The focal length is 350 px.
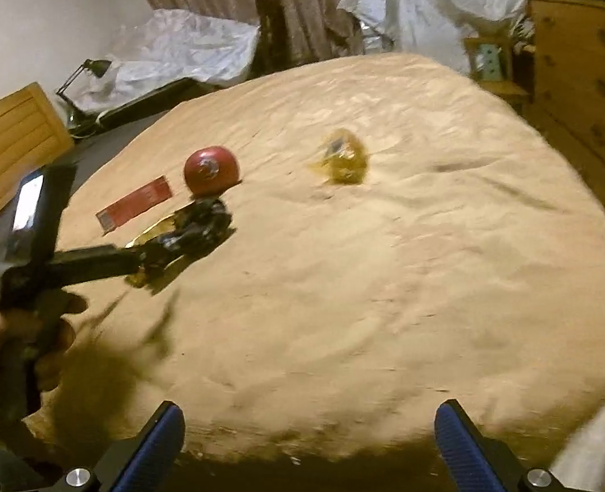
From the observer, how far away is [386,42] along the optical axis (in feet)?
6.003

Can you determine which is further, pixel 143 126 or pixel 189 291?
pixel 143 126

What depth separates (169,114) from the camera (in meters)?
1.320

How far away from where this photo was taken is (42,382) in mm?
212

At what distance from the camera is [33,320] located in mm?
197

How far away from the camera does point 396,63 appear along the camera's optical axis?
39.85 inches

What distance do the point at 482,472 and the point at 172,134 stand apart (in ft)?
3.568

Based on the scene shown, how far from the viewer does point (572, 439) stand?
0.442ft

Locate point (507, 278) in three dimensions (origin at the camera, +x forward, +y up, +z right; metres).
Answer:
(0.240, -0.020, 0.159)

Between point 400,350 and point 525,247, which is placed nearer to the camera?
point 400,350

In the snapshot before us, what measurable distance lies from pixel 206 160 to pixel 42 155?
1.654 m

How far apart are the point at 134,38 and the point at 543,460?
2.720 metres

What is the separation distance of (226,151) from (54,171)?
0.919 ft

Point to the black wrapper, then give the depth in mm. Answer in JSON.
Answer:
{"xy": [195, 229], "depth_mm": 373}

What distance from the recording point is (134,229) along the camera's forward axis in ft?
1.590

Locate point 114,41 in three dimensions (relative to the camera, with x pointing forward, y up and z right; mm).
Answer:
(1914, 1509, -1306)

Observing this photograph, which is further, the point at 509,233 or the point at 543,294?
the point at 509,233

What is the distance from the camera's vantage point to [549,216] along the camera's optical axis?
11.02 inches
